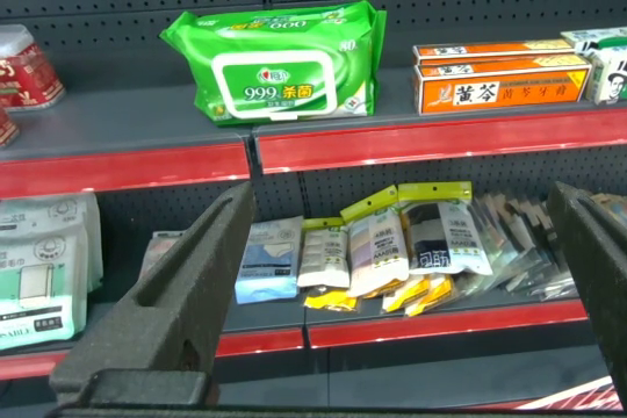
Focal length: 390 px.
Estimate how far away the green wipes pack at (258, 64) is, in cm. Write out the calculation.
Real size ~ 18.4 cm
Opposite edges: (190, 69), (378, 57)
Size in pixels = sqrt((378 - 190)**2 + (69 - 57)**2) = 188 px
Distance from the camera = focal length * real size / size in pixels = 390 * 18.4 / 188 = 38.2 cm
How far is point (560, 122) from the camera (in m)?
0.44
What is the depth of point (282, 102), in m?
0.40
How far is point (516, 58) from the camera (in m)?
0.43
